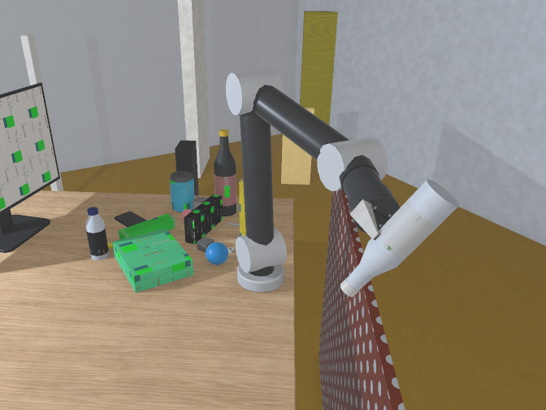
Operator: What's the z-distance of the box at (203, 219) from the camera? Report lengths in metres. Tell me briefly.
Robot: Looks like 1.48 metres.
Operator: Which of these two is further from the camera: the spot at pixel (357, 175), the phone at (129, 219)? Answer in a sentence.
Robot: I think the phone at (129, 219).
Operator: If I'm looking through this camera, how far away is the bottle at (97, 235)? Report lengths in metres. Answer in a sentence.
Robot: It's about 1.33 metres away.
